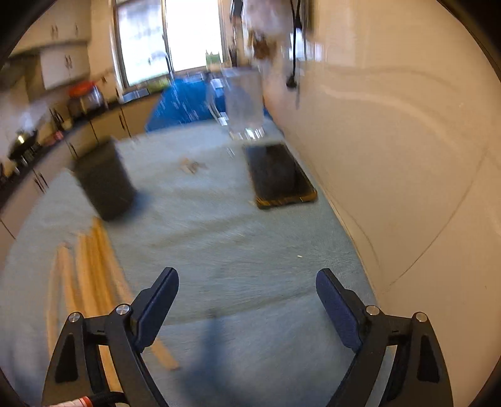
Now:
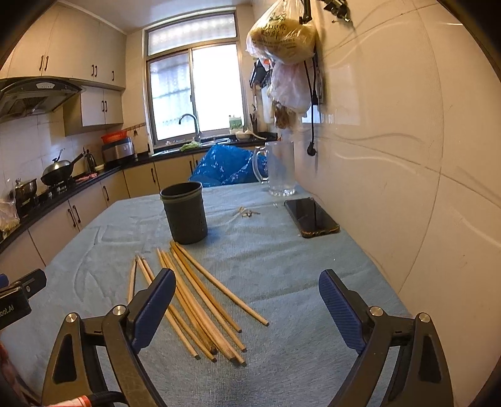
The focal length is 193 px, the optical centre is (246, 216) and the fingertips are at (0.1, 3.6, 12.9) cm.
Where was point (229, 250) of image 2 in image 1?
[150, 231]
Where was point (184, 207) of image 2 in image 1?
[98, 175]
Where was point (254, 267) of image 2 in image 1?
[175, 262]
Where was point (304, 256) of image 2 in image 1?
[253, 245]
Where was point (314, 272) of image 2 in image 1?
[262, 280]
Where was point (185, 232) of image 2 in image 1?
[105, 204]
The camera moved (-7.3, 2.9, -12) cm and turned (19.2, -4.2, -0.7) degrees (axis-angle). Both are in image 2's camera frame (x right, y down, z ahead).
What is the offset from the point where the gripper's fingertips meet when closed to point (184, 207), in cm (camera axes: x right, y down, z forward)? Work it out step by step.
Same point in image 1: (98, 175)
Lens distortion: too large to triangulate
Estimated depth ≈ 32.2 cm
Right of the camera ≈ -10.8 cm
Down from the camera ≈ -1.5 cm
Offset = (right, down, depth) − fingertips = (-10.8, -1.5, 32.2) − (0.1, 3.6, 12.9) = (-10.9, -5.1, 19.3) cm
Would closing now pinch that exact spot? no
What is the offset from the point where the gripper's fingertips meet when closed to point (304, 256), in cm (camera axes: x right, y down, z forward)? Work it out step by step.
Same point in image 1: (253, 245)
Lens distortion: small
Corrected for the turn = (253, 245) rotated by (-19.2, 4.2, 0.7) degrees = (268, 318)
Disparity in y = 318 − 256 = 62 px
Pixels from centre = 318 − 216 = 102 px
Depth = (focal length × move down − pixels from centre × move ahead) ÷ disparity = (193 × 2.9 − 102 × (-12)) ÷ 62 = (559.7 − (-1224)) ÷ 62 = 1783.7 ÷ 62 = 28.8 cm
Right of the camera ≈ 9.0 cm
Down from the camera ≈ 6.2 cm
Offset = (right, down, depth) − fingertips = (9.0, 6.2, 28.8) − (0.1, 3.6, 12.9) = (8.9, 2.6, 15.9) cm
Would closing now pinch that exact spot? no
